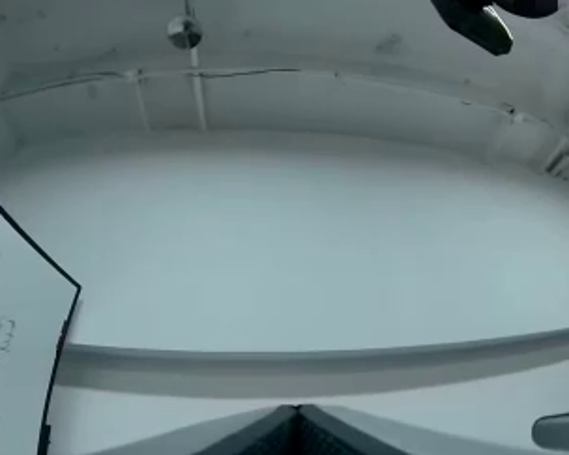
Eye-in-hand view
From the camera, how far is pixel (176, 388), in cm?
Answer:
Its depth is about 96 centimetres.
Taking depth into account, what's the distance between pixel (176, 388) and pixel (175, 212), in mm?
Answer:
Best guess: 832 millimetres.
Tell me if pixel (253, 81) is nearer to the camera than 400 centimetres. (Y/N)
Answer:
Y
